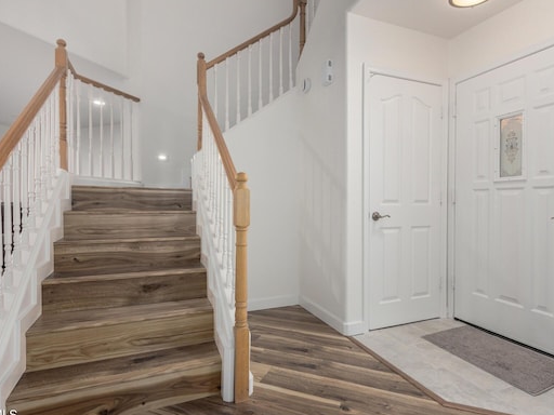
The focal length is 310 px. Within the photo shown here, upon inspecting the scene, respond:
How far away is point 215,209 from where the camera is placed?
216 cm

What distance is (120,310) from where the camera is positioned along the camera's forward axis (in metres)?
1.85

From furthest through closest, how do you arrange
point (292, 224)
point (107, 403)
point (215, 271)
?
point (292, 224)
point (215, 271)
point (107, 403)

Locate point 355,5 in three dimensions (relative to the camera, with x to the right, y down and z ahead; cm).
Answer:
(57, -146, 224)

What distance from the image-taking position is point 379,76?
2.41m

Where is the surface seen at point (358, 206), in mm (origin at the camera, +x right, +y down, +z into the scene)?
(627, -4, 2380)

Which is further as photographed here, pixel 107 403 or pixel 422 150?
pixel 422 150

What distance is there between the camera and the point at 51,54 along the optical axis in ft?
11.4

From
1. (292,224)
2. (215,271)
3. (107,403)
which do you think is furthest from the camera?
(292,224)

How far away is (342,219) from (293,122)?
120 cm

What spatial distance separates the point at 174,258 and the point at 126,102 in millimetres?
2471

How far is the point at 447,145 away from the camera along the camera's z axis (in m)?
2.62

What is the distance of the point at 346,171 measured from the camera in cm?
235

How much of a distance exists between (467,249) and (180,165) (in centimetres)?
340

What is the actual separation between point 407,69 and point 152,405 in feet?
9.26

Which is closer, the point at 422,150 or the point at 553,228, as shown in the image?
the point at 553,228

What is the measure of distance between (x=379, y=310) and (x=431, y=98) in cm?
179

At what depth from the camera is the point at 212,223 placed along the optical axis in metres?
2.20

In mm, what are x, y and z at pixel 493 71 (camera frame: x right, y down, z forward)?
(1621, -1014, 2281)

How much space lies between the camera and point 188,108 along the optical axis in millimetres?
4113

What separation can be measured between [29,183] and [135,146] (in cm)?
204

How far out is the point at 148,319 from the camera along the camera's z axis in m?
1.75

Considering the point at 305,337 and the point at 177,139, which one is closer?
the point at 305,337
